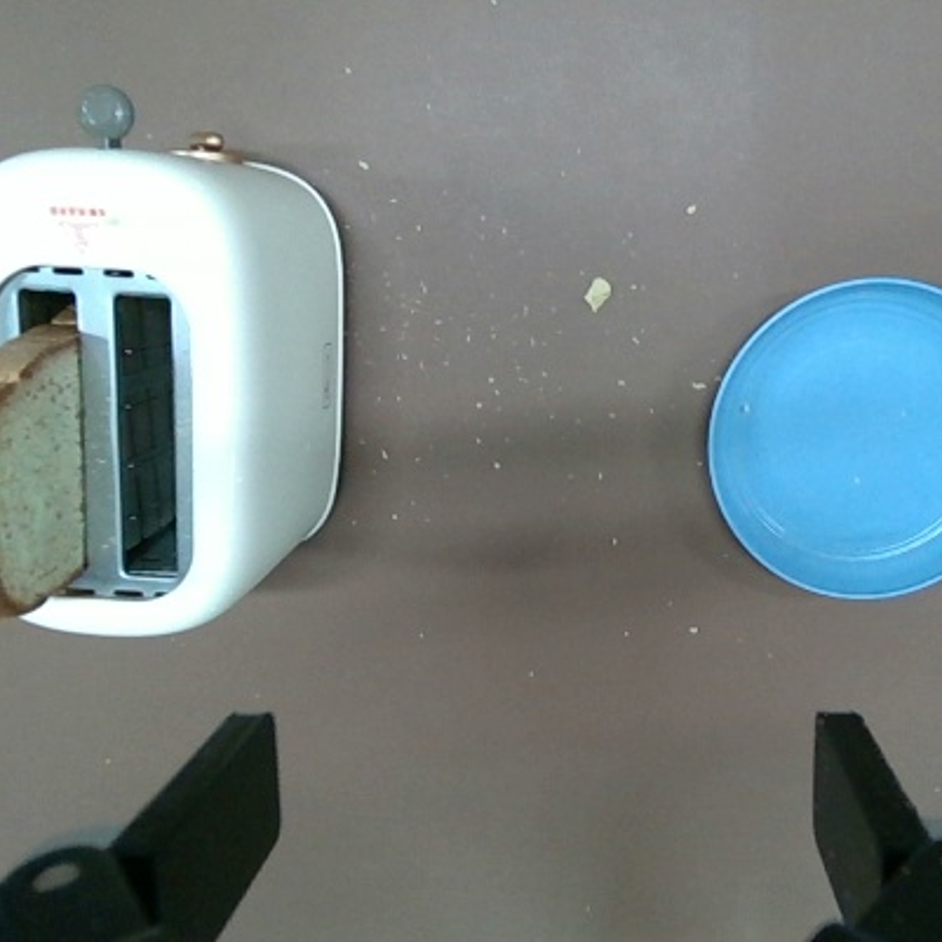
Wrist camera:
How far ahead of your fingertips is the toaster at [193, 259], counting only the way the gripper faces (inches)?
9

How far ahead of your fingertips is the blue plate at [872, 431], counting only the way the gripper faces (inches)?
16

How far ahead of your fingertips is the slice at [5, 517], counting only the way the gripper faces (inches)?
7

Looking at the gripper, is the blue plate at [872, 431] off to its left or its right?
right

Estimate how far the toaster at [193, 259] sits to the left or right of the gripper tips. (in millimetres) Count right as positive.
-167

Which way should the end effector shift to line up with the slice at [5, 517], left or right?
left

